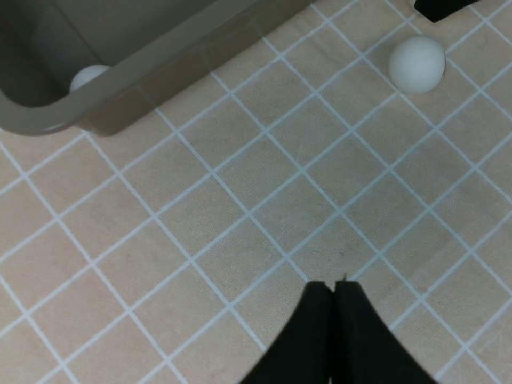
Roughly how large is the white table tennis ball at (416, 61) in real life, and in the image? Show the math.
Real size ~ 3.9 cm
Opposite edges: (416, 36), (416, 93)
Size in the image = 93 - 36 = 57 px
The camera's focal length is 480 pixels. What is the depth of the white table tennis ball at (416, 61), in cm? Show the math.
Depth = focal length * real size / size in the image = 480 * 3.9 / 57 = 32.8 cm
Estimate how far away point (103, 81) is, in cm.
24.9
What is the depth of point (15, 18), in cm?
35.9
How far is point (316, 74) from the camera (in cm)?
36.1
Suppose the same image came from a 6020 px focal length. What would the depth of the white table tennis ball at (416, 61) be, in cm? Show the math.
Depth = focal length * real size / size in the image = 6020 * 3.9 / 57 = 411.9 cm
